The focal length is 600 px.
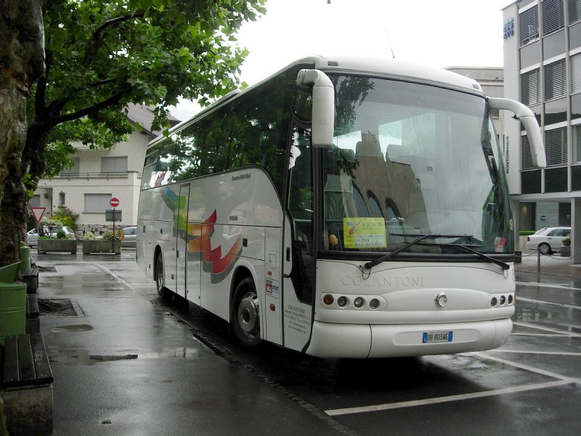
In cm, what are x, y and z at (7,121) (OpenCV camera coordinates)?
(-198, -67, 421)

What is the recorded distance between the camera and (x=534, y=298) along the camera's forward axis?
15.1 meters

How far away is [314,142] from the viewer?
535cm

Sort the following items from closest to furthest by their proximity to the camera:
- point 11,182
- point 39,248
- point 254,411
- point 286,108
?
1. point 254,411
2. point 286,108
3. point 11,182
4. point 39,248

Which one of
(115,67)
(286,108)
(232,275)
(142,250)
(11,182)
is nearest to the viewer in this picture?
(286,108)

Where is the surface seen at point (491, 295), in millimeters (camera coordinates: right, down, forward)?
(2074, 799, 6227)

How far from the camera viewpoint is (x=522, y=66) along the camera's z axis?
31203 mm

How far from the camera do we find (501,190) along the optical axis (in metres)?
6.50

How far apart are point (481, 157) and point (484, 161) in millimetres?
52

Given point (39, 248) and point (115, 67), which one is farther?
point (39, 248)

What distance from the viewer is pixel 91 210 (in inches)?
2030

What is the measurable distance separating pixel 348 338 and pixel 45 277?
50.1 ft

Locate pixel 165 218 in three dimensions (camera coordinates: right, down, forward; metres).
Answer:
(-2.54, 0.01, 12.28)

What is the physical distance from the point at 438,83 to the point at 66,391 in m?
4.98

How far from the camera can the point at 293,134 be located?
256 inches

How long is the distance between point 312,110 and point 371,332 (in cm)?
213

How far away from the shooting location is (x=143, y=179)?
15.4 meters

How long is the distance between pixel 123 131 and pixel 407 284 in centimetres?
1065

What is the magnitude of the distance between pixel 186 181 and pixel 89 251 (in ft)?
80.2

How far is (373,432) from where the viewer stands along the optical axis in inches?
191

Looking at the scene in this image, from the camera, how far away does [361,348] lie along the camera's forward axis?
5.63 metres

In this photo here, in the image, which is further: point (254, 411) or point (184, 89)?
point (184, 89)

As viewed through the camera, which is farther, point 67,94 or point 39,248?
point 39,248
